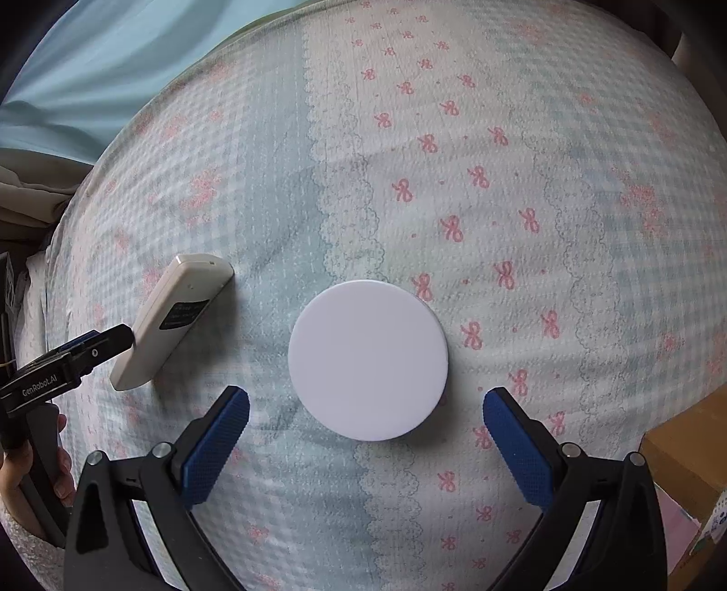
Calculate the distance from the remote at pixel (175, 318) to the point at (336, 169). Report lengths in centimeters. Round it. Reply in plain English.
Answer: Somewhere around 15cm.
